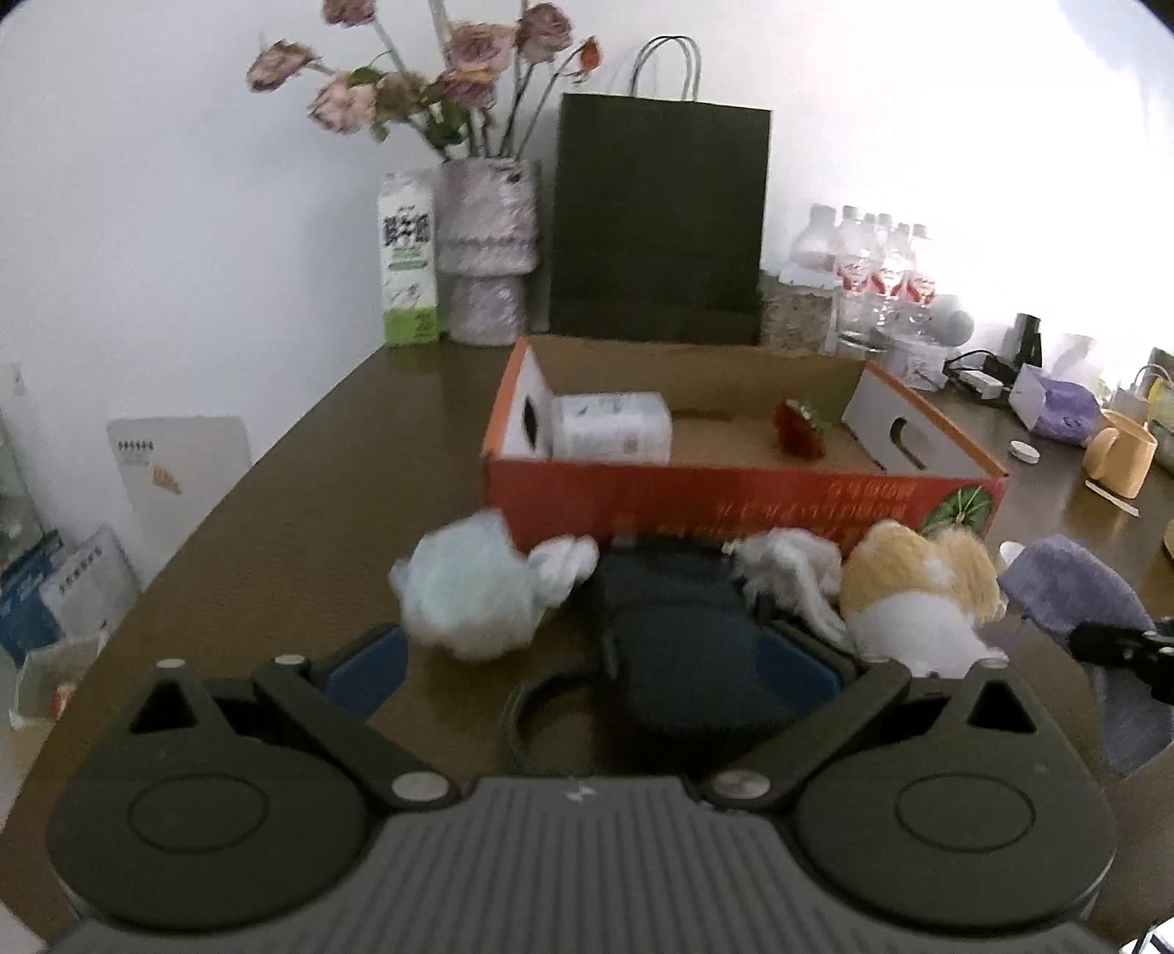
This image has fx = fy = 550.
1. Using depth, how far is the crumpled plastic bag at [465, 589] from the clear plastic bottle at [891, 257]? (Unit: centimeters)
76.6 cm.
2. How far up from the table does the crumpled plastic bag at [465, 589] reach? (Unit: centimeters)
6.0 cm.
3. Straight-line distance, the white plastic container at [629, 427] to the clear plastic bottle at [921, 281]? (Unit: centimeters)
60.2 cm.
